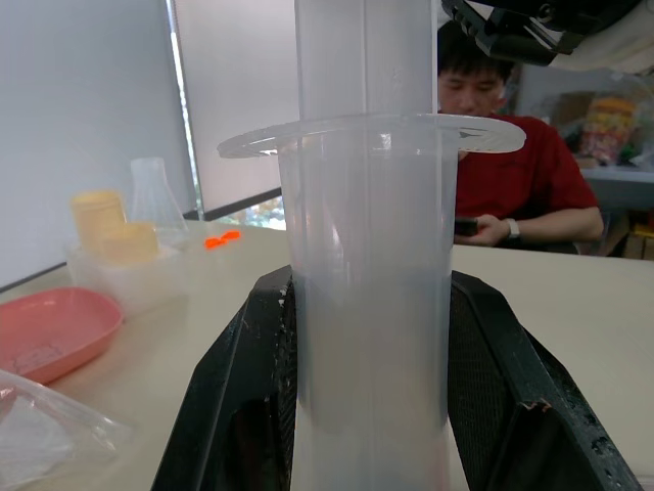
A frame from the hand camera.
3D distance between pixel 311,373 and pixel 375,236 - 1.3in
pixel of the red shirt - 521,174
